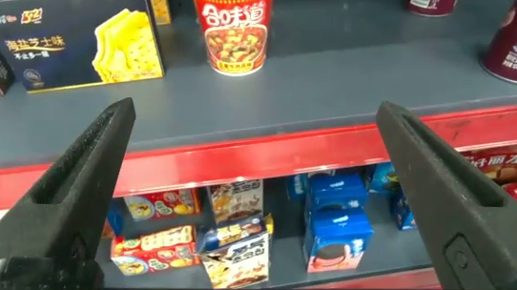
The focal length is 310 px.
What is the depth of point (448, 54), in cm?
37.4
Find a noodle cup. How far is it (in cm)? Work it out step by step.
Position in the image: (233, 14)
Edges: (196, 8), (269, 20)
Size in pixels = √((269 − 196)² + (20 − 8)²) = 74 px
Real size ≈ 7.6 cm
Distance from the camera = focal length × real size ÷ size in pixels = 310 × 7.6 ÷ 74 = 31.8 cm
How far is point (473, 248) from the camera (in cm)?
7.2
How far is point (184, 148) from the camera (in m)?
0.290
